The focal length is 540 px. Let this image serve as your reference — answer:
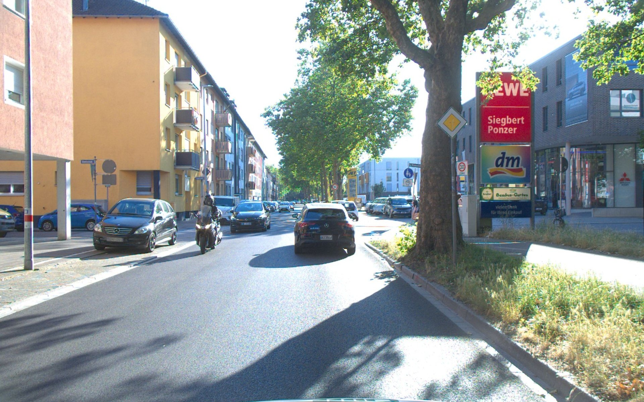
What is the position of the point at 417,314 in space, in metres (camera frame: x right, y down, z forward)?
(1.23, 1.52, 7.41)

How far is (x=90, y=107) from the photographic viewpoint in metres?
33.7

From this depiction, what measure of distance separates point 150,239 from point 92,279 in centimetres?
588

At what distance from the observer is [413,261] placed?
1216cm

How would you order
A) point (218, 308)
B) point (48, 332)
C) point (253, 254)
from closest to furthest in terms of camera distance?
1. point (48, 332)
2. point (218, 308)
3. point (253, 254)

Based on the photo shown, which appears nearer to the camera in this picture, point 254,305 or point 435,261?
point 254,305

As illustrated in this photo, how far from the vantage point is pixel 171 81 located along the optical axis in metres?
36.9

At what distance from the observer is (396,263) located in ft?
42.6

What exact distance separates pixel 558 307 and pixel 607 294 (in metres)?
0.61

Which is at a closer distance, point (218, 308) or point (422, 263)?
point (218, 308)

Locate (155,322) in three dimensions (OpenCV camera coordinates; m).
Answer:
(-2.22, 1.54, 7.02)

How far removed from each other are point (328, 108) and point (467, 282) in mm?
48324

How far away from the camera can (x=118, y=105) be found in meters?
33.7

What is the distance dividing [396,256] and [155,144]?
2371cm

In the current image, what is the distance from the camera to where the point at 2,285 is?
10.3 meters

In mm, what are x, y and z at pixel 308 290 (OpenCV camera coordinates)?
(-331, 1524, 9362)

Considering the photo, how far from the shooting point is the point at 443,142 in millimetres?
12156

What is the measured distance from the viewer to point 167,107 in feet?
117

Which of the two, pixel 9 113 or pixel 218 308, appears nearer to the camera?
pixel 218 308

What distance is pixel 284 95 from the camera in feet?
175

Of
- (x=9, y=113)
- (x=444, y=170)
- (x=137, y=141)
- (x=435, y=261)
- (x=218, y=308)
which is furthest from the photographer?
(x=137, y=141)

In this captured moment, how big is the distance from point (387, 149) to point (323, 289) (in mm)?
41870

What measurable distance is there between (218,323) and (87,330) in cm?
159
